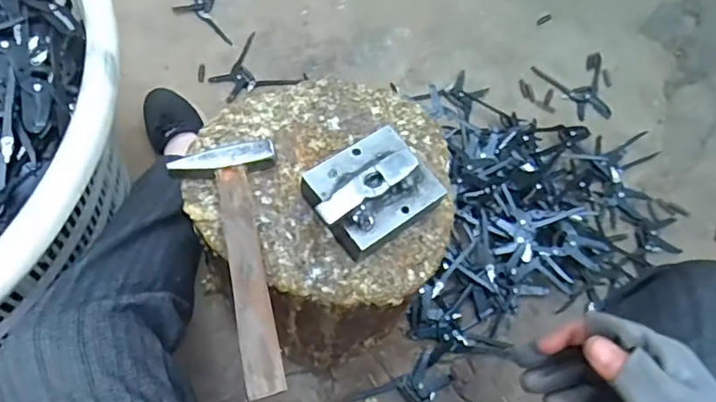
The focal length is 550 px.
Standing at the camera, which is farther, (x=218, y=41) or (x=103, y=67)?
(x=218, y=41)

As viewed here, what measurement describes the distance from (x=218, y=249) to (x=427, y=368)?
384mm

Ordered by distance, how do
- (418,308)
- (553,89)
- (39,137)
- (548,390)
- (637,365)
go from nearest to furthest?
1. (637,365)
2. (548,390)
3. (39,137)
4. (418,308)
5. (553,89)

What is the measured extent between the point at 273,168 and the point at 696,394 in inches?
13.56

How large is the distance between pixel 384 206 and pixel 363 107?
128 mm

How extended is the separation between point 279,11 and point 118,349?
74.4 cm

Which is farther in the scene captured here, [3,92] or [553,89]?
[553,89]

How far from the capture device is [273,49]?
95.2cm

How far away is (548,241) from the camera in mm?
792

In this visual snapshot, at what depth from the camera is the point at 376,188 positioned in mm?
428

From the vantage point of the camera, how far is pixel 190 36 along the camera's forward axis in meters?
0.957

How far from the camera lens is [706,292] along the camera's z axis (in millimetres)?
384

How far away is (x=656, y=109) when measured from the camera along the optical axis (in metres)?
0.946

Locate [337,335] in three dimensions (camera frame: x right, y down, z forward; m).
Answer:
(-0.022, 0.144, 0.582)

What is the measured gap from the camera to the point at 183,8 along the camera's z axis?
976 millimetres

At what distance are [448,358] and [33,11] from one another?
2.092ft

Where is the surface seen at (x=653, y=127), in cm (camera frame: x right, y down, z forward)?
(49.6, -12.3, 92.8)

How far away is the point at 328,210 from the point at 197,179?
130 mm

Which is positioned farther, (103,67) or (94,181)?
(94,181)

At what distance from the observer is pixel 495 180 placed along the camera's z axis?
778mm

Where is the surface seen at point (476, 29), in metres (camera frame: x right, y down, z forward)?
(0.210, -0.304, 0.977)

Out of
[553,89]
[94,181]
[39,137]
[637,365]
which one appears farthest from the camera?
[553,89]

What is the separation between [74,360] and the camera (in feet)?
1.240
